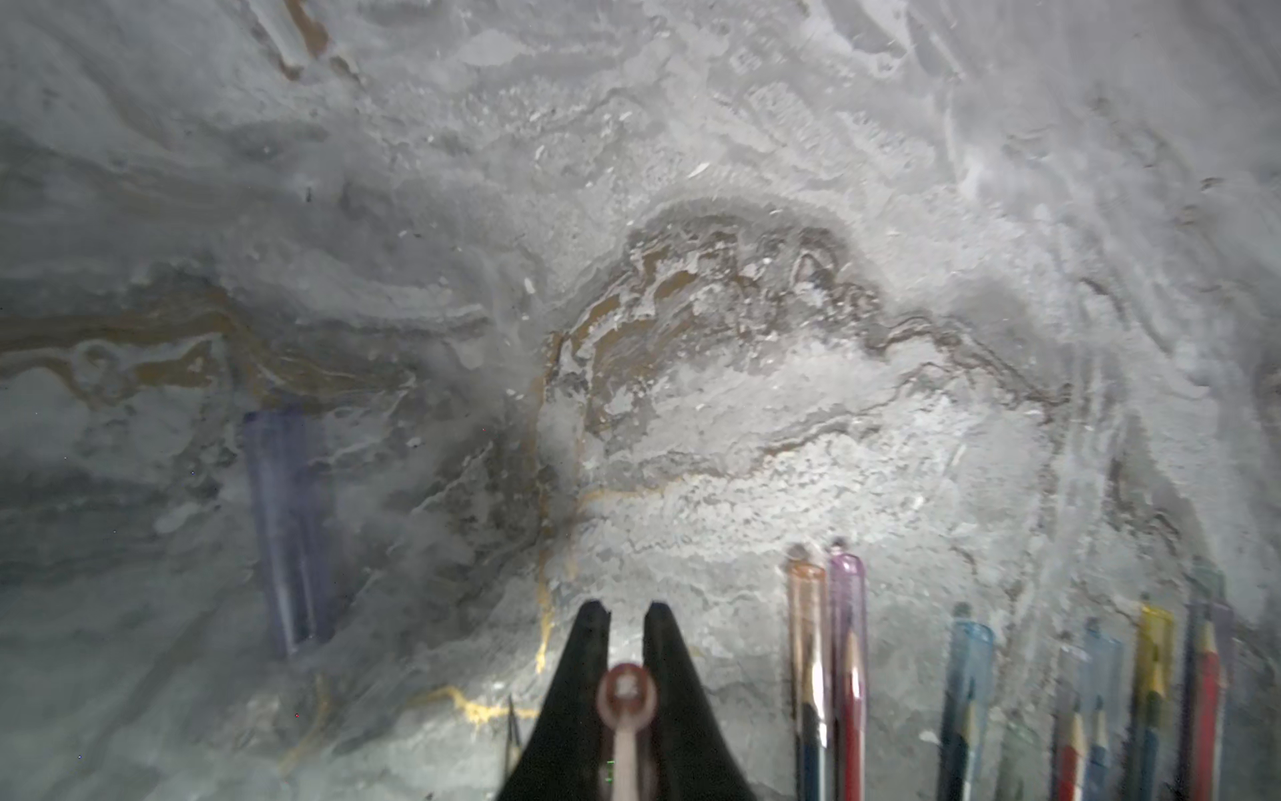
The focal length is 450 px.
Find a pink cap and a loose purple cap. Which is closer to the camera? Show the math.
Pink cap: at (628, 692), depth ≈ 7.0 cm
Loose purple cap: at (285, 528), depth ≈ 9.4 cm
Depths: 7.0 < 9.4
Answer: pink cap
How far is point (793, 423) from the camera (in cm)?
13.9
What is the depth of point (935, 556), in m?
0.158
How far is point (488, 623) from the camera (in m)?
0.107
